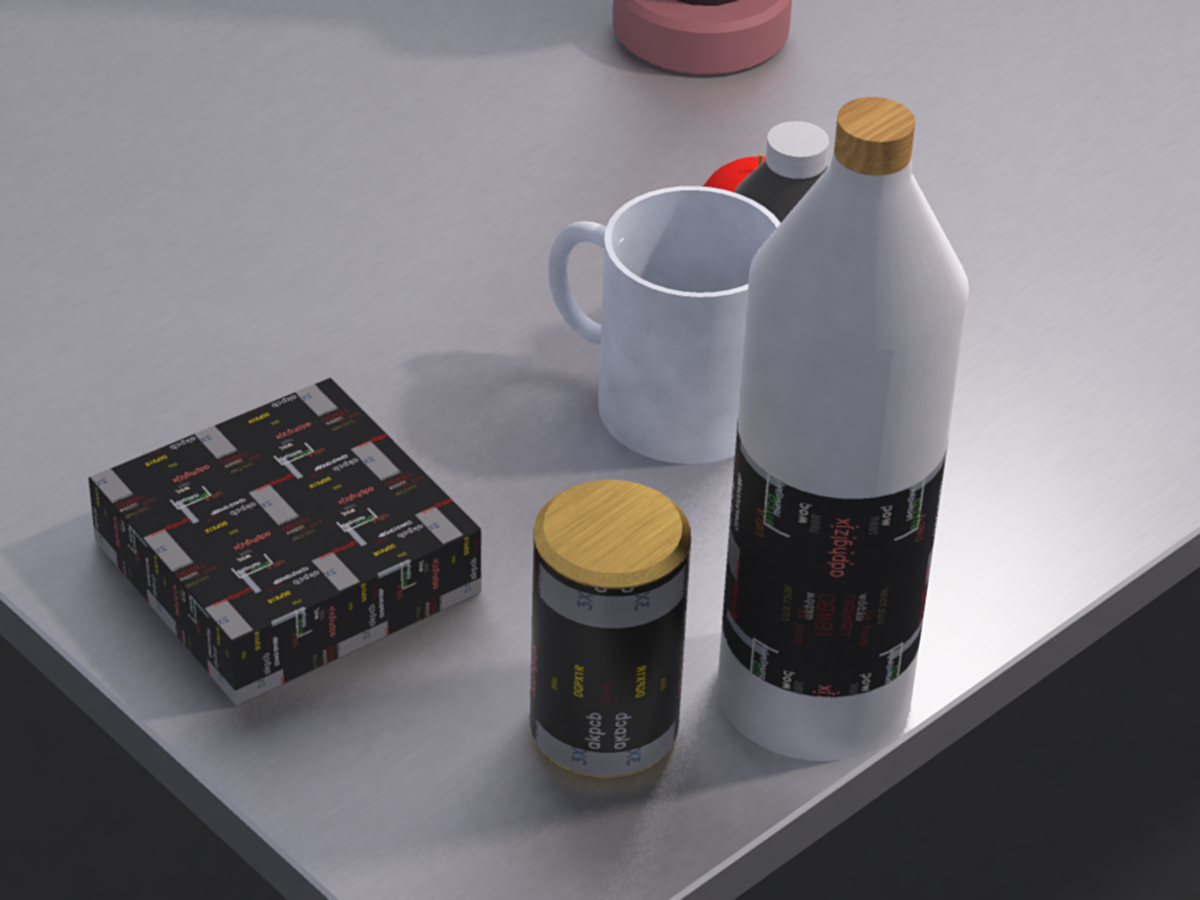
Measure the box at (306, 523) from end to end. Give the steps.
Physical size ≈ 14.0 cm
Opposite edges: (145, 599), (422, 470)
Size in the image = √((422 − 145)² + (599 − 470)²) = 306 px
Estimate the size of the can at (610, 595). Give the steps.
Physical size ≈ 13.2 cm
Opposite edges: (607, 776), (613, 480)
Size in the image = √((613 − 607)² + (776 − 480)²) = 296 px
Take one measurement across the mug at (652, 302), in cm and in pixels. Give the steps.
Physical size ≈ 12.8 cm
Opposite edges: (624, 444), (675, 187)
Size in the image = √((675 − 624)² + (444 − 187)²) = 262 px
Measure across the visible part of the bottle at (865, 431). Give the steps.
Physical size ≈ 8.6 cm
Opposite edges: (738, 414), (947, 443)
Size in the image = √((947 − 738)² + (443 − 414)²) = 211 px
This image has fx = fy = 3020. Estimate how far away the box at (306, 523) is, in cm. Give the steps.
Depth = focal length × physical size ÷ size in the image = 3020 × 14.0 ÷ 306 = 138.2 cm
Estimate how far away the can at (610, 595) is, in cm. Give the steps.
Depth = focal length × physical size ÷ size in the image = 3020 × 13.2 ÷ 296 = 134.7 cm
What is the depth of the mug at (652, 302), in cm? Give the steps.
Depth = focal length × physical size ÷ size in the image = 3020 × 12.8 ÷ 262 = 147.5 cm
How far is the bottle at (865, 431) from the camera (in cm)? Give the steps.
Depth = focal length × physical size ÷ size in the image = 3020 × 8.6 ÷ 211 = 123.1 cm
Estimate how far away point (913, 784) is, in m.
2.582
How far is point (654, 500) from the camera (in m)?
1.272
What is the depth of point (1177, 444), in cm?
149.7
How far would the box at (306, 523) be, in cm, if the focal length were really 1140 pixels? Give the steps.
Depth = focal length × physical size ÷ size in the image = 1140 × 14.0 ÷ 306 = 52.2 cm
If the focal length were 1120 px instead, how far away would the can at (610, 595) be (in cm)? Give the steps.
Depth = focal length × physical size ÷ size in the image = 1120 × 13.2 ÷ 296 = 49.9 cm
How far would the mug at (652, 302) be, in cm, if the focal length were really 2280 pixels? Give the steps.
Depth = focal length × physical size ÷ size in the image = 2280 × 12.8 ÷ 262 = 111.4 cm
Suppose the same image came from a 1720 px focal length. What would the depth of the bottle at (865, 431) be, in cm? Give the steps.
Depth = focal length × physical size ÷ size in the image = 1720 × 8.6 ÷ 211 = 70.1 cm
